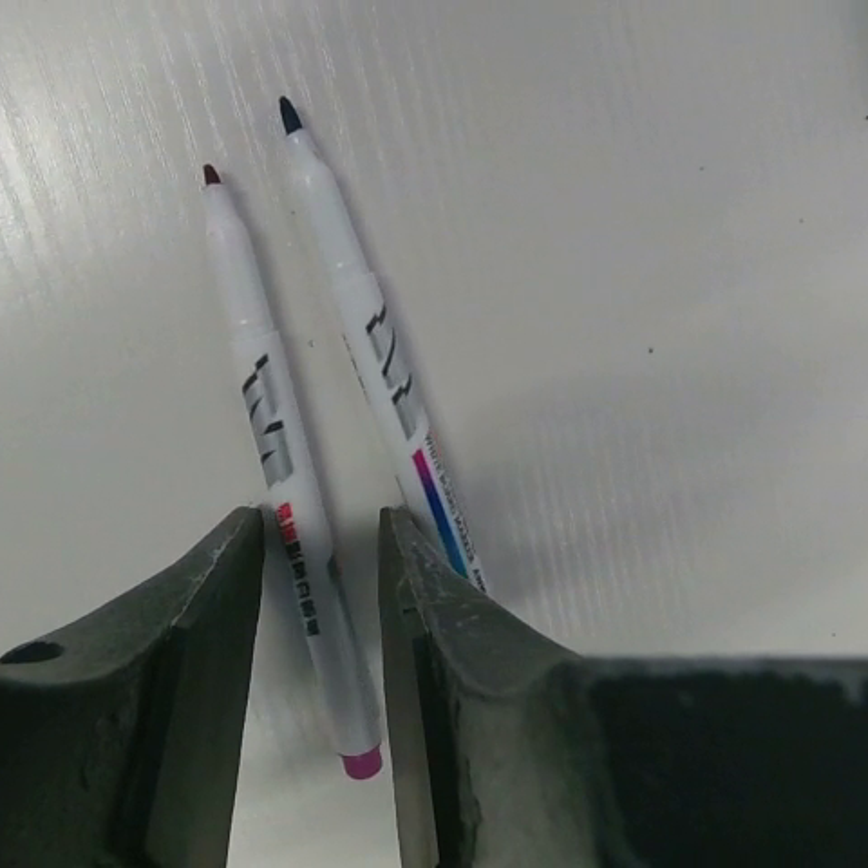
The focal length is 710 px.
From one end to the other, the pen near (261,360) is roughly five inches.
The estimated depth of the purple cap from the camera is six inches.
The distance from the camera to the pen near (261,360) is six inches.
